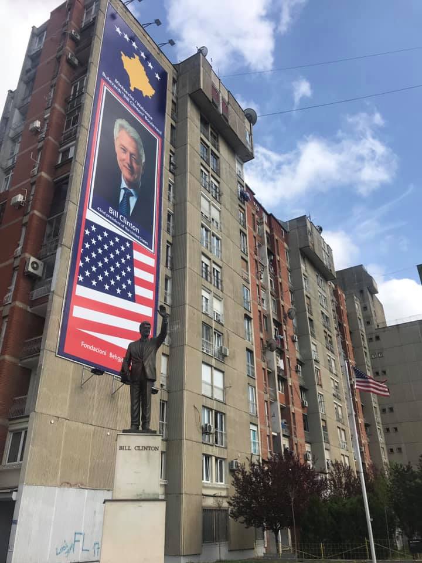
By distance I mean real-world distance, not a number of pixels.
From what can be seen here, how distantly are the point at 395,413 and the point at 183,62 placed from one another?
61.2 meters

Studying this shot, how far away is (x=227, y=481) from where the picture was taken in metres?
36.0

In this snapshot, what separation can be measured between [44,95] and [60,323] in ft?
69.8

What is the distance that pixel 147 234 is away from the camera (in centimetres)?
3688

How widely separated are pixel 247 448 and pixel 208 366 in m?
7.41

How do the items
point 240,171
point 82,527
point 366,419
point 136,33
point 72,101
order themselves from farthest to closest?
point 366,419, point 240,171, point 136,33, point 72,101, point 82,527

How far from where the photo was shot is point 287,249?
6606 cm

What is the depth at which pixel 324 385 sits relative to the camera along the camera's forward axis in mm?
59531

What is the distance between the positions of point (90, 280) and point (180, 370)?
30.7 ft

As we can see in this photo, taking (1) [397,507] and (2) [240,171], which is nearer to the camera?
(1) [397,507]

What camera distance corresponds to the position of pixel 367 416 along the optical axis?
249ft

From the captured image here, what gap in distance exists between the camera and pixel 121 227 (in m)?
34.7

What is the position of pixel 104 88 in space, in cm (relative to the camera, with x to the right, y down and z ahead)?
(-810, -1467, 3759)

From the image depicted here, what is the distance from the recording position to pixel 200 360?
36906mm

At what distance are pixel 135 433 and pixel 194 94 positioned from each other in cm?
4059

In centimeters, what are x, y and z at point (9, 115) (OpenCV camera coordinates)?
(-1799, -1485, 4409)

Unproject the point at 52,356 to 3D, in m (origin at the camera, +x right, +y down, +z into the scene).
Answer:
(-8.61, 4.06, 26.81)

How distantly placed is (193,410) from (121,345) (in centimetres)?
771

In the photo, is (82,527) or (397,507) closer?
(82,527)

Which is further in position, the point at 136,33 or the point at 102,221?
the point at 136,33

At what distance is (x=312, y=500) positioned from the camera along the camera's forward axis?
109 feet

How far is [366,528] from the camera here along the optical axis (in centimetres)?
3120

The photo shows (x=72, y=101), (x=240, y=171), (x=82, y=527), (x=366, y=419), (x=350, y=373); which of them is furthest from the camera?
(x=366, y=419)
